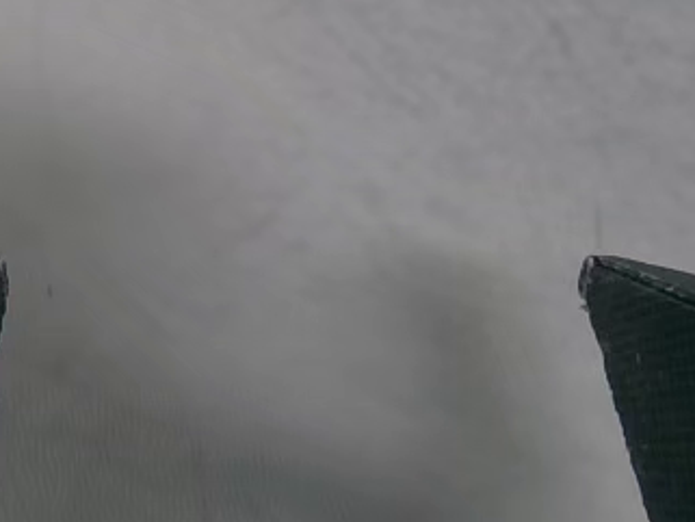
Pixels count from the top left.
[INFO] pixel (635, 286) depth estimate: 9.8 cm
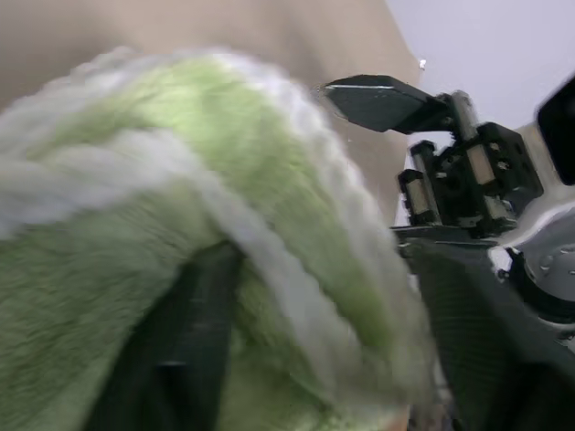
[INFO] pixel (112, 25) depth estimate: 17.5 cm
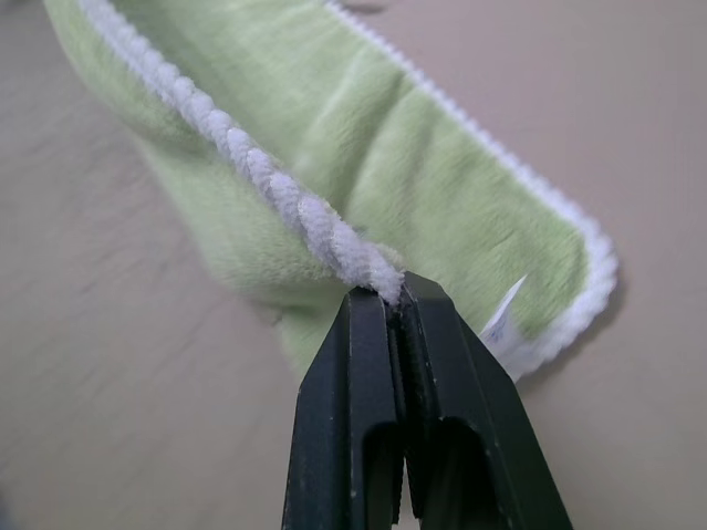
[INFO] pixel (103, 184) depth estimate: 18.8 cm
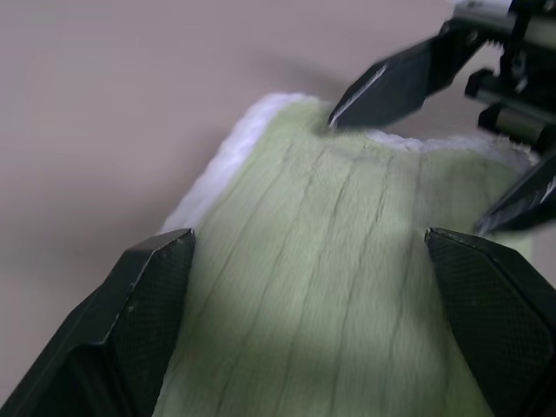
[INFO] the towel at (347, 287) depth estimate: 9.2 cm
